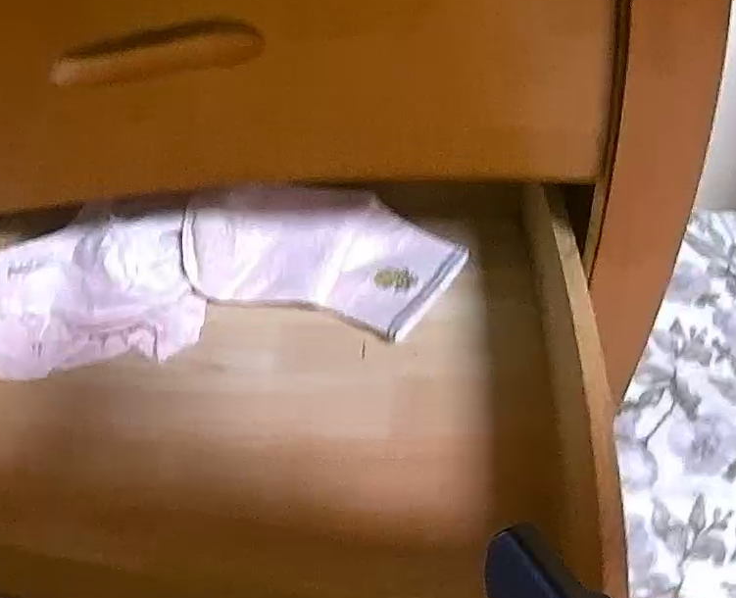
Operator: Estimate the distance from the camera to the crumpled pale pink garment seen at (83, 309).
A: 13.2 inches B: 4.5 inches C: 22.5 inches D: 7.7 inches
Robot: A
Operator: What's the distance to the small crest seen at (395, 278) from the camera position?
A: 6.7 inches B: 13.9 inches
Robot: B
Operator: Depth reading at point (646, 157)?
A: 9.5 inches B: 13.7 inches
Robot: A
